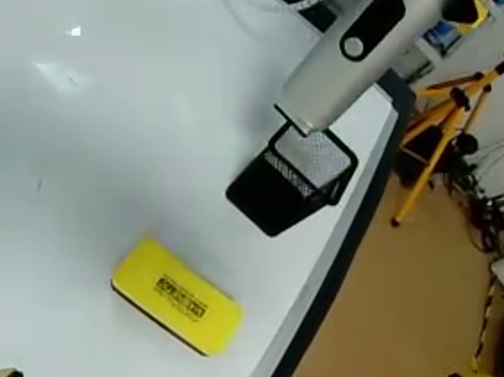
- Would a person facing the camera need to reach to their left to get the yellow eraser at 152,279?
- No
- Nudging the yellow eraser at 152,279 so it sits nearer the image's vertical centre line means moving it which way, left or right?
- Right
